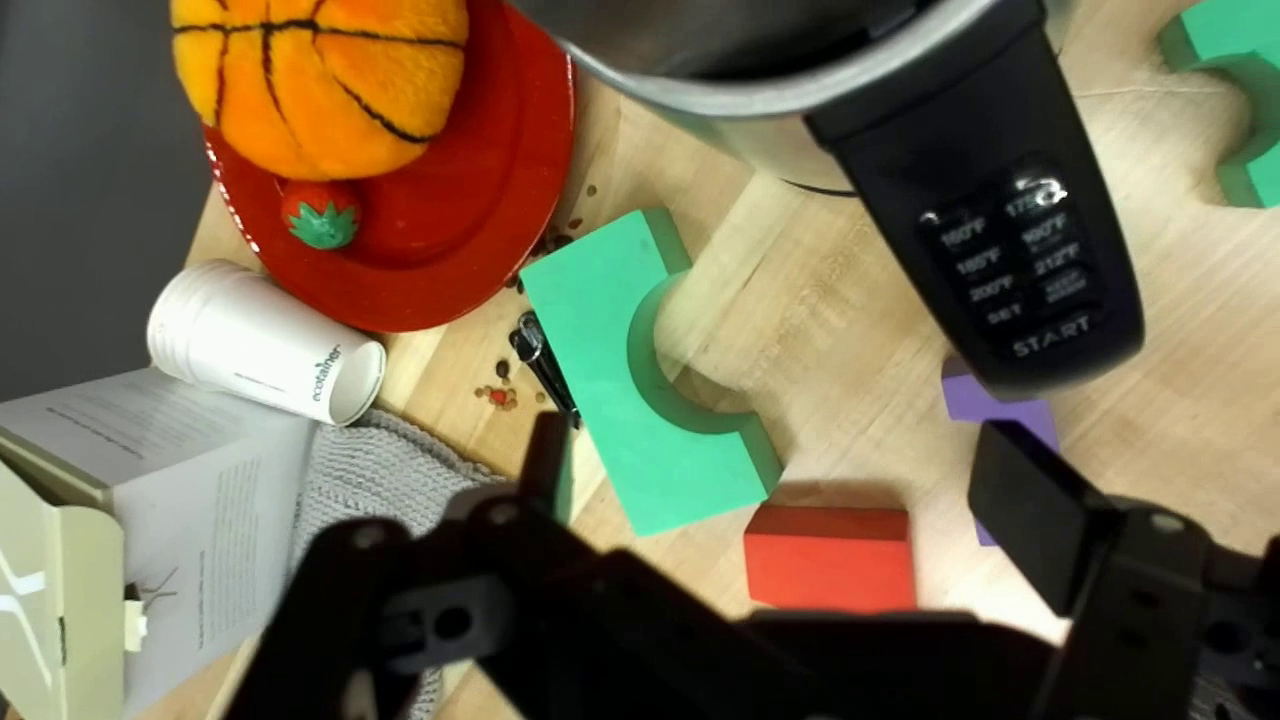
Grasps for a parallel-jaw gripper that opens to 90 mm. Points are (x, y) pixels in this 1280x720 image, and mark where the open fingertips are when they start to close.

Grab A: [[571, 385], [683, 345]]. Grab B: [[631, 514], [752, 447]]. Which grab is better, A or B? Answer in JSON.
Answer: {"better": "A", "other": "finger_hits_object"}

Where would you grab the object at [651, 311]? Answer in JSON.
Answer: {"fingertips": [[568, 397], [693, 334]]}

